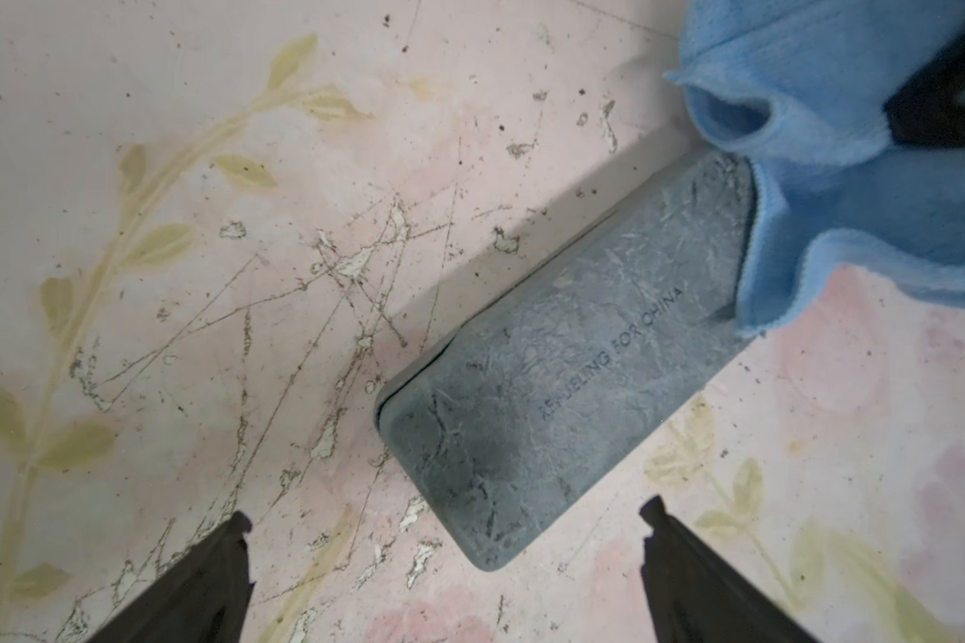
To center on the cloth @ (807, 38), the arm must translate right.
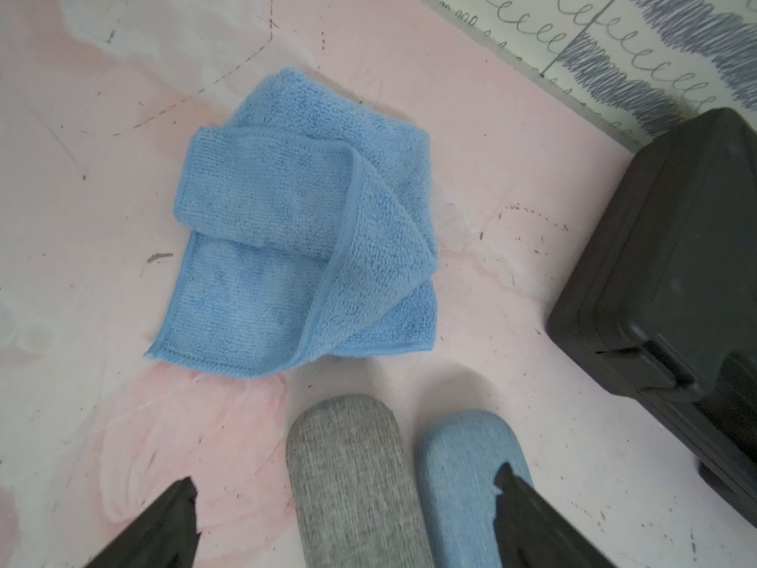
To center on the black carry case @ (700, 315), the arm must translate right.
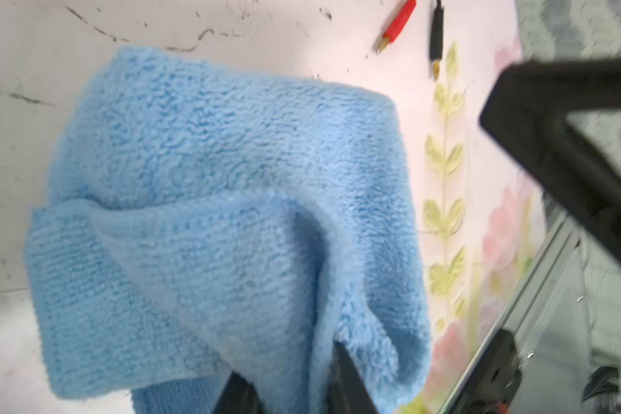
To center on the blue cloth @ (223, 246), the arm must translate left.
